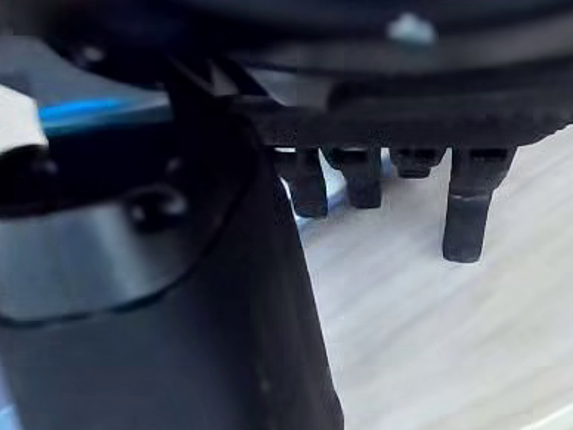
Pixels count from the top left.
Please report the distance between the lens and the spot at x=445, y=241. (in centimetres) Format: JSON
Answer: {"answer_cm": 15.0}
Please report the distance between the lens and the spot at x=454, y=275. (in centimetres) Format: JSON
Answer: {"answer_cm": 15.1}
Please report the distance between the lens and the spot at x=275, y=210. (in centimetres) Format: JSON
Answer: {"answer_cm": 7.2}
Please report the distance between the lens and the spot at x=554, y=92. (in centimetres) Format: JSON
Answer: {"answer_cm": 6.0}
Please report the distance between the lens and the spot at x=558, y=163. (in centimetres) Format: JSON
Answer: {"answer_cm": 14.9}
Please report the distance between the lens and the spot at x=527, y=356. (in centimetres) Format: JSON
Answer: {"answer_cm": 12.3}
